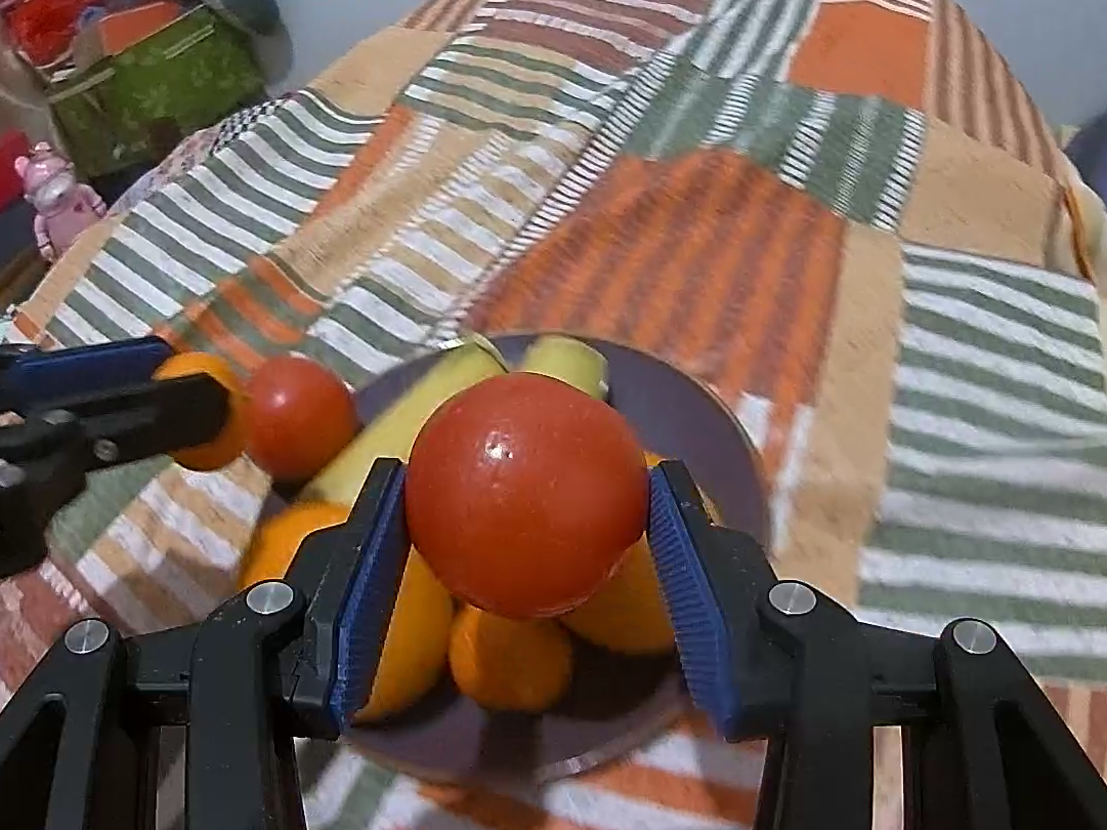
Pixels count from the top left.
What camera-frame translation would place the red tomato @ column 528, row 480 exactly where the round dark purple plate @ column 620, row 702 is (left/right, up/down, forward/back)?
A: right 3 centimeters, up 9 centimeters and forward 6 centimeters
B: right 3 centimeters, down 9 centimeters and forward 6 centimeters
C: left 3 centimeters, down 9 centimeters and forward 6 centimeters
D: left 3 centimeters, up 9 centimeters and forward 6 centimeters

B

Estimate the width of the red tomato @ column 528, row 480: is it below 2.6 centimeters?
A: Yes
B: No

B

